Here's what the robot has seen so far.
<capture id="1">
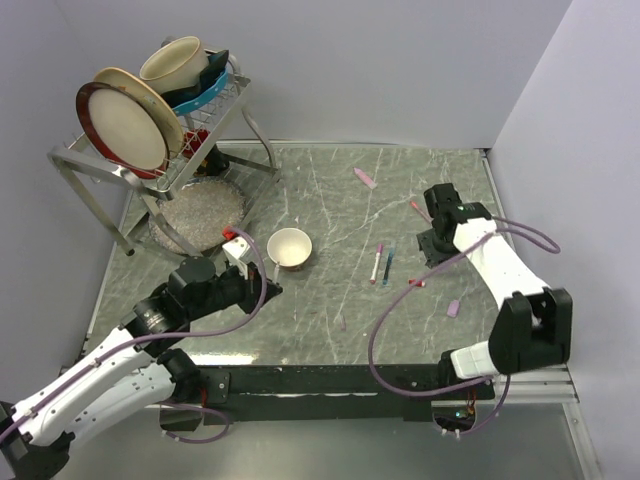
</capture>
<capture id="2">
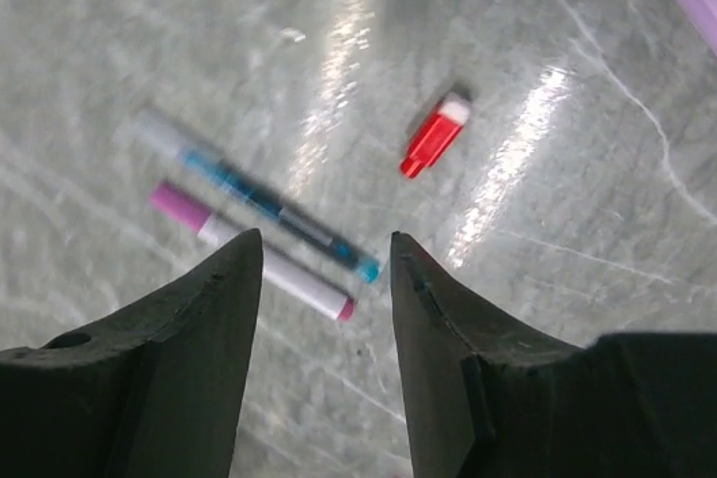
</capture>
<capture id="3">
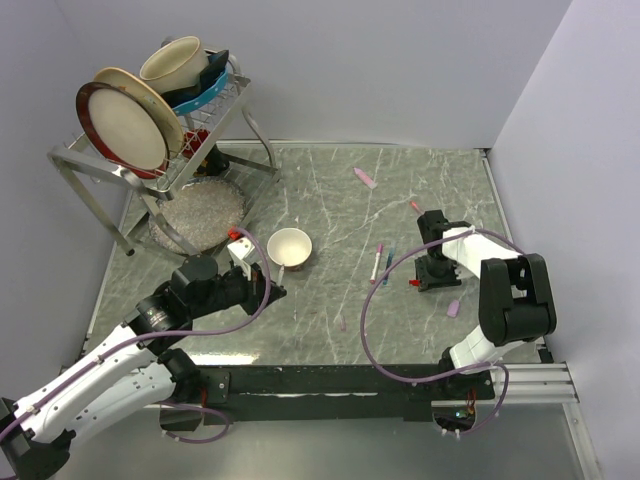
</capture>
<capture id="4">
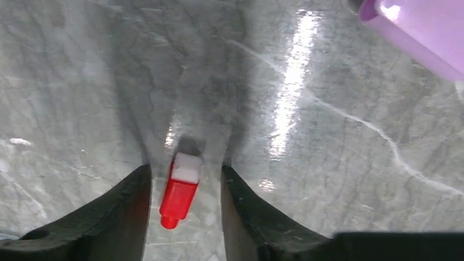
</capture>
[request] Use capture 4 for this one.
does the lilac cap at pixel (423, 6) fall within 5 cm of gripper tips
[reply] No
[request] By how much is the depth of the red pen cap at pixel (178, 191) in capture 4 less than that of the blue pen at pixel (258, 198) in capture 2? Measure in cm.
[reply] 12.3
